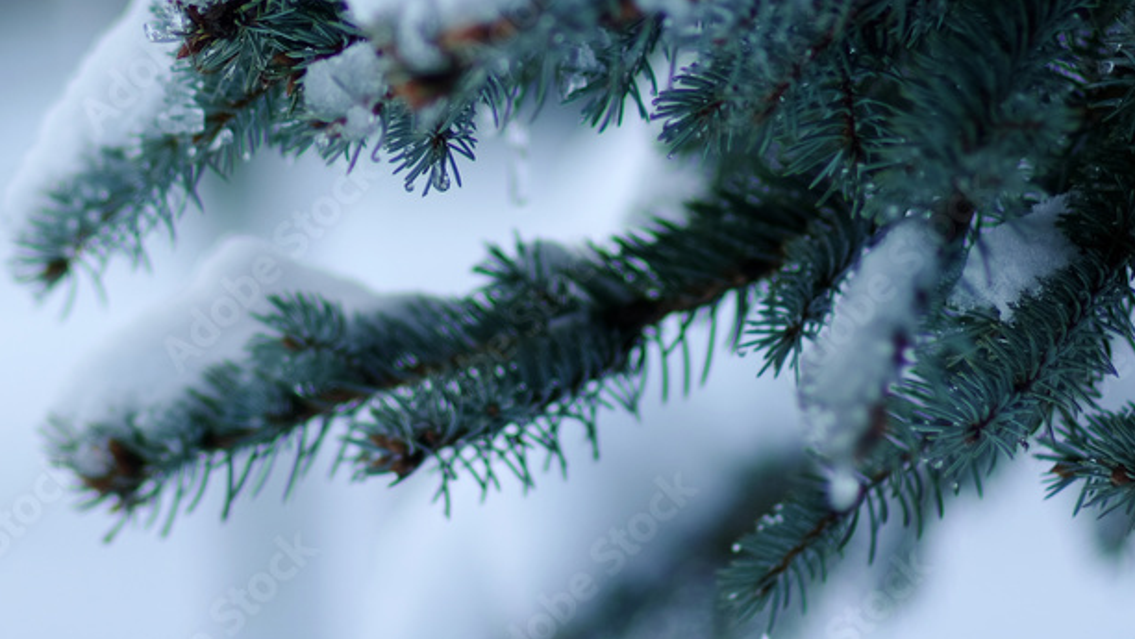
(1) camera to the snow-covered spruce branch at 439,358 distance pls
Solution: The depth is 346 mm.
